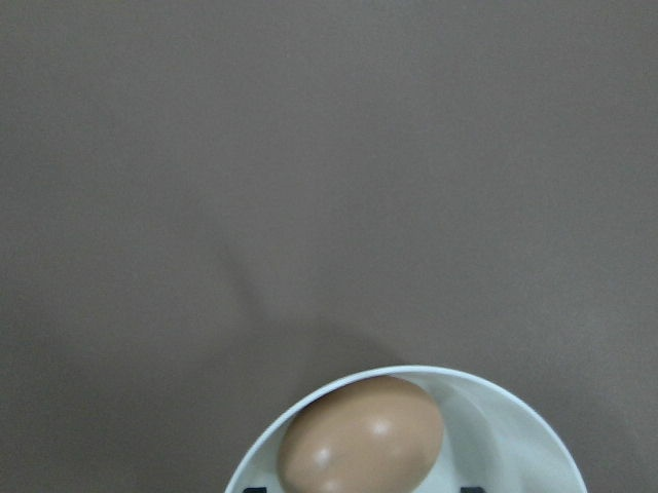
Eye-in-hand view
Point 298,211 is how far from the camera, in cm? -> 19.3
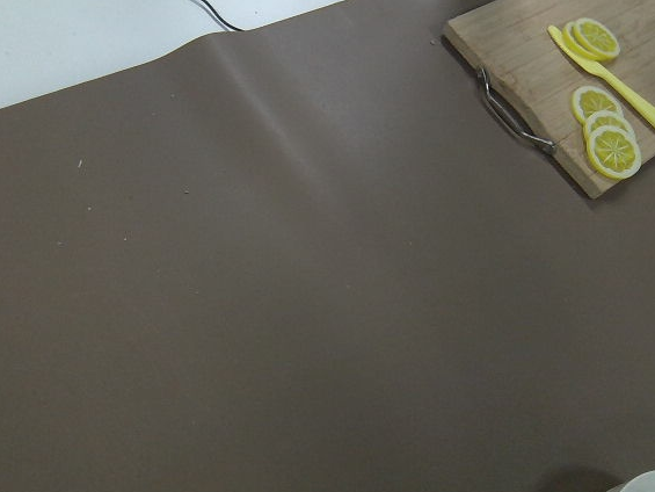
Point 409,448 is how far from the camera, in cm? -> 39.8
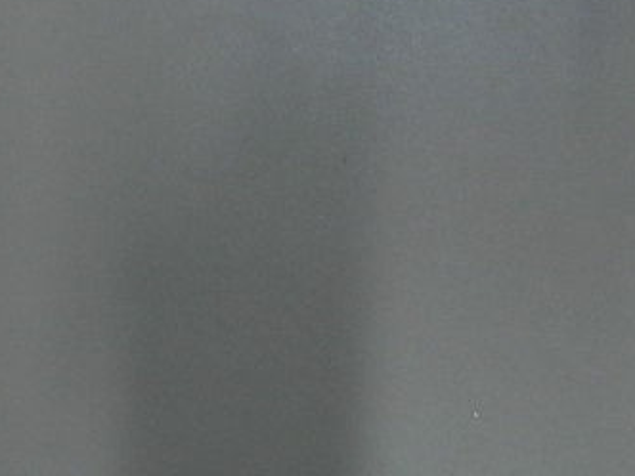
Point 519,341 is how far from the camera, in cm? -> 33.9
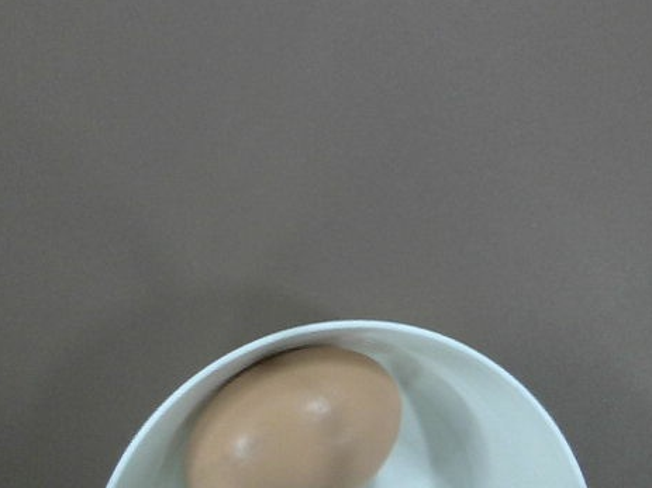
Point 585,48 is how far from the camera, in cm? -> 21.0
